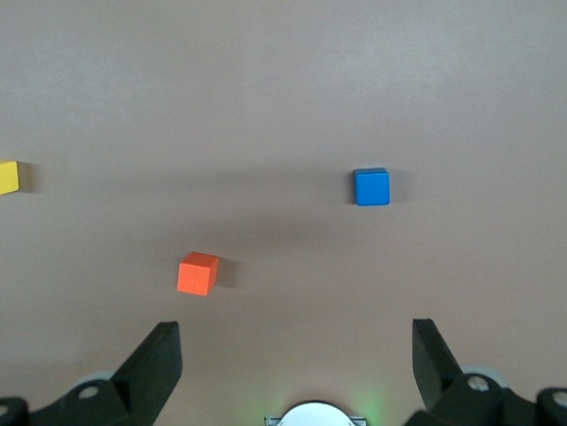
Query: The blue block closer than 700 mm to the fingertips? Reply YES or NO.
Result: YES
